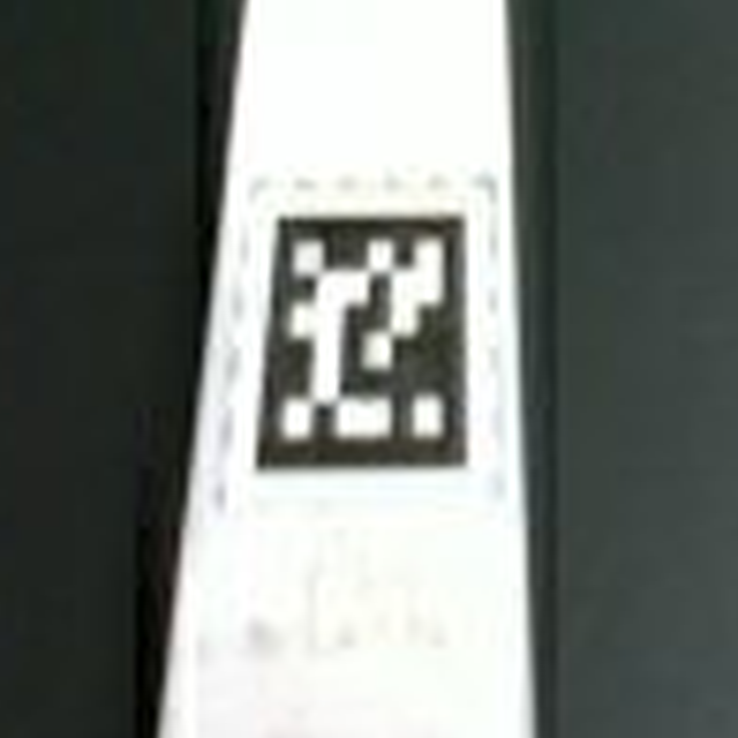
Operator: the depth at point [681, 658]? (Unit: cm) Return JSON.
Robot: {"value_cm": 13.8}
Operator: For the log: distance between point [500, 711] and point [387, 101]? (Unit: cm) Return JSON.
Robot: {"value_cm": 4.8}
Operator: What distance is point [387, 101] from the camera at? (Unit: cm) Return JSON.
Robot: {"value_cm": 13.2}
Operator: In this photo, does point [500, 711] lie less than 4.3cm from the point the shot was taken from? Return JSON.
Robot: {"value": false}
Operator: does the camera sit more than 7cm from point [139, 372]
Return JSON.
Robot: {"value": true}
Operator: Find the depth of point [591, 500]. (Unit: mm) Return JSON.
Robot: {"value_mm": 148}
